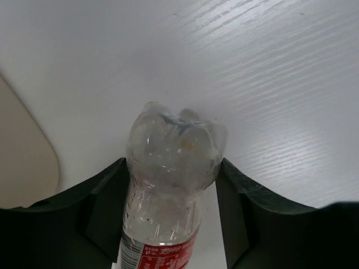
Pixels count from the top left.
Judging by eye, the red label at <167, 256> is 5.1 inches from the camera.
The vector from the spot at <231, 38> to the red label at <167, 256> has a length of 5.5 inches.
Comparing the spot at <70, 193> with the spot at <231, 38>, the nearer to the camera is the spot at <70, 193>.
